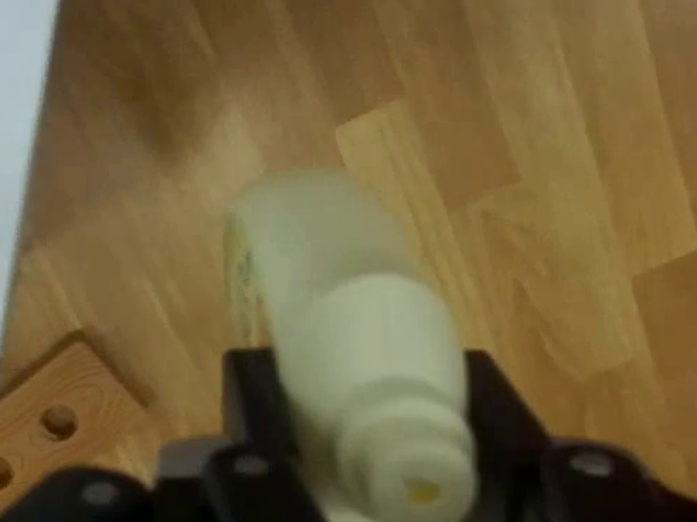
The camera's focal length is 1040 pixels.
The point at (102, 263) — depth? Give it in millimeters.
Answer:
approximately 348 millimeters
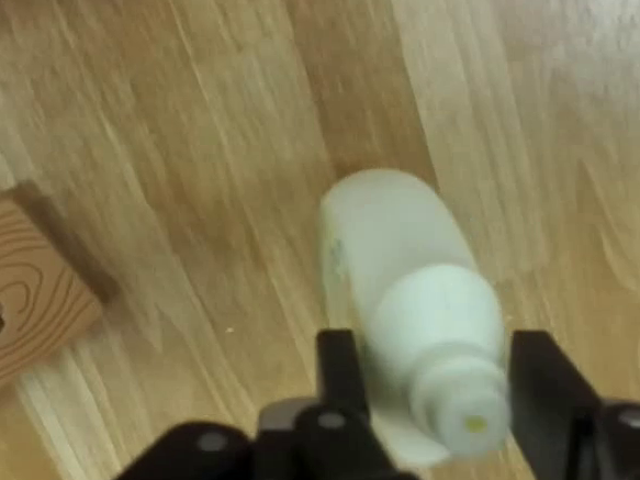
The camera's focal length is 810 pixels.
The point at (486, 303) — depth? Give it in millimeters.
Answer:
approximately 160 millimeters
